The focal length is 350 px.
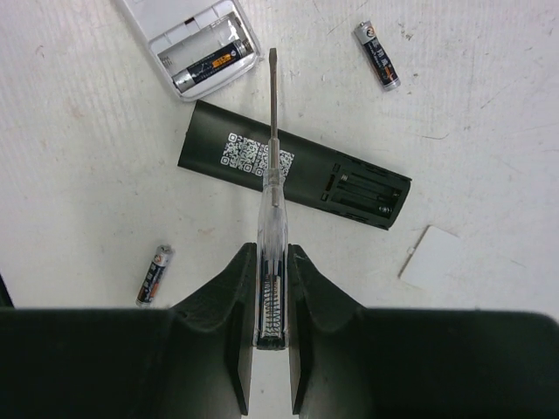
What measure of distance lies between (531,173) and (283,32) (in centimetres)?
21.8

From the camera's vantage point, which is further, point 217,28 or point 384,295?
point 384,295

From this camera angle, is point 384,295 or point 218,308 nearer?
point 218,308

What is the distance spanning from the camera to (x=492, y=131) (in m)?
0.24

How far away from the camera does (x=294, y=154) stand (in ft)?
0.68

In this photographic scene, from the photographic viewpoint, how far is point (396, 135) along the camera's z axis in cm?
23.1

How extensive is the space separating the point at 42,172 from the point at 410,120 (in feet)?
0.75

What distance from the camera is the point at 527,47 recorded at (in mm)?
230

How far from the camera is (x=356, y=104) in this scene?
21.9cm

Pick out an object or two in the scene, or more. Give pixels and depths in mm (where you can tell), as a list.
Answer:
- black remote control [293,177]: 210 mm
- whitish flat block [196,39]: 178 mm
- small white cover [434,257]: 269 mm
- clear-handled screwdriver [271,175]

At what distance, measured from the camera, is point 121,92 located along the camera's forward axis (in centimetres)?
18.9

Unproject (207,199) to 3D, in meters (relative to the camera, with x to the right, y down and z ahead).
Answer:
(-0.045, -0.006, 0.218)

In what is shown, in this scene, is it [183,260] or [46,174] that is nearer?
[46,174]

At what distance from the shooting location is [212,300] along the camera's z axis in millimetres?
84

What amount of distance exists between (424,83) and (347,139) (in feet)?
0.20

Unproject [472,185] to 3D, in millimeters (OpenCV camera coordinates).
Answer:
(146, -17, 256)

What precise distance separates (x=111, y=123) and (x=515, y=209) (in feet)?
0.98

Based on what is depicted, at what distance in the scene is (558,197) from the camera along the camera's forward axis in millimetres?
278
